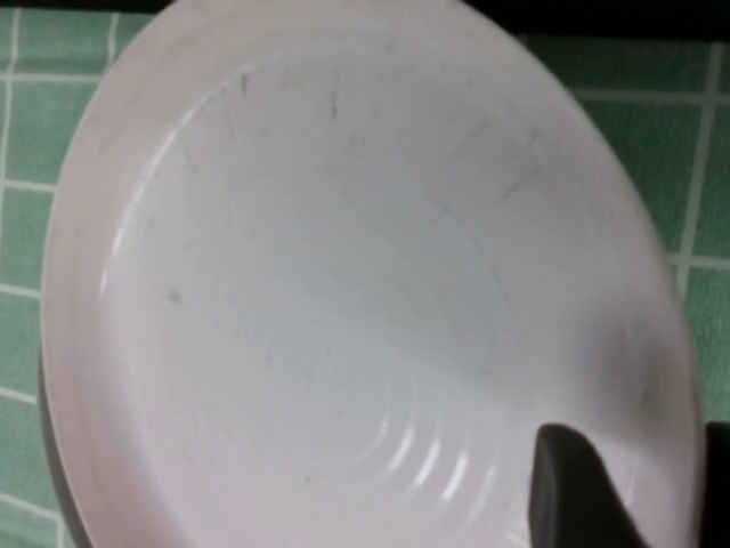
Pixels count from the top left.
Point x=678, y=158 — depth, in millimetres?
roughly 186 millimetres

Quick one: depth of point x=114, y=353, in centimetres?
roughly 23.1 centimetres

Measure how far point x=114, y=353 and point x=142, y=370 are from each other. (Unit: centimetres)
roughly 1.2 centimetres

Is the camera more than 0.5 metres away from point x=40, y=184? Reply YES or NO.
NO

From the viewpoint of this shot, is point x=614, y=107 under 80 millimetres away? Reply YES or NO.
NO

